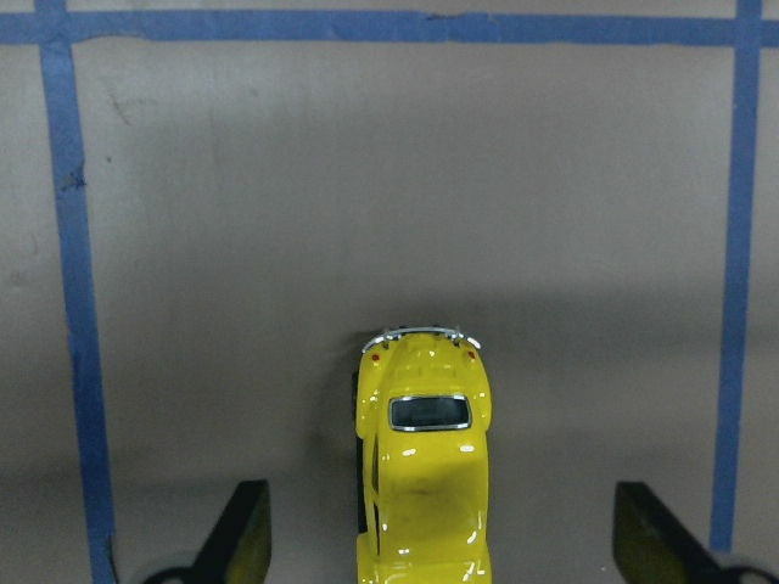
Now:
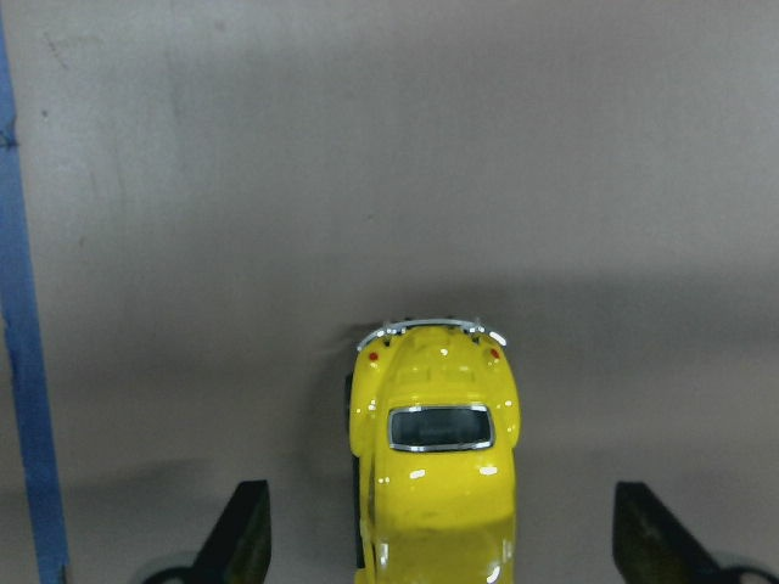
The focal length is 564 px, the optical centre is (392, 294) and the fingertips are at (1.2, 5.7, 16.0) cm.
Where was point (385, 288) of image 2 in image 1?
[383, 302]
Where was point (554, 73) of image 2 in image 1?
[518, 133]
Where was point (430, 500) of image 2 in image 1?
[422, 469]
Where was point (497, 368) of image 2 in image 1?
[473, 366]
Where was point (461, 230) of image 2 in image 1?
[445, 256]
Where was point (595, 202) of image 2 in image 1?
[550, 234]
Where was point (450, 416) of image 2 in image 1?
[437, 404]
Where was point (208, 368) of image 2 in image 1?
[236, 367]
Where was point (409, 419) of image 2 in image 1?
[404, 406]
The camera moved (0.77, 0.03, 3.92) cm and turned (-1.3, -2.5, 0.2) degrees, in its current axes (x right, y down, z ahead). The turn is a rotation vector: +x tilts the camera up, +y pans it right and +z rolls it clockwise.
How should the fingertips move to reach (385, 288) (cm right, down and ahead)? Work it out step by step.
Match in image 1: (383, 302)
Lens distortion: small
Corrected for the turn = (383, 302) rotated by (1.3, 2.5, -0.2) degrees = (408, 289)
Parallax in x = 408 - 385 = 23 px
Pixels from centre = 408 - 392 = 16 px
Depth = (focal length · move right - pixels from centre · move ahead) / parallax = (564 · 0.77 - 16 · 3.92) / 23 = (434.28 - 62.72) / 23 = 371.56 / 23 = 16.2 cm
Right of the camera = (x - centre x) · depth / focal length = (385 - 392) · 16.2 / 564 = -0.2 cm
Down from the camera = (y - centre y) · depth / focal length = (288 - 294) · 16.2 / 564 = -0.2 cm
Offset = (right, down, depth) - fingertips = (-0.2, -0.2, 16.2) - (1.2, 5.7, 16.0) = (-1.4, -5.9, 0.2) cm
Between the fingers? no
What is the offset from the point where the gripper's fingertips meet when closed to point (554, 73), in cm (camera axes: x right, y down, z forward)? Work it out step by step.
Match in image 1: (518, 133)
Lens distortion: small
Corrected for the turn = (518, 133) rotated by (1.3, 2.5, -0.2) degrees = (544, 117)
Parallax in y = 117 - 73 = 44 px
Pixels from centre = 117 - 294 = -177 px
Depth = (focal length · move down - pixels from centre · move ahead) / parallax = (564 · 0.03 - (-177) · 3.92) / 44 = (16.92 - (-693.84)) / 44 = 710.76 / 44 = 16.2 cm
Right of the camera = (x - centre x) · depth / focal length = (554 - 392) · 16.2 / 564 = 4.7 cm
Down from the camera = (y - centre y) · depth / focal length = (73 - 294) · 16.2 / 564 = -6.3 cm
Offset = (right, down, depth) - fingertips = (4.7, -6.3, 16.2) - (1.2, 5.7, 16.0) = (3.5, -12.0, 0.2) cm
Between the fingers? no
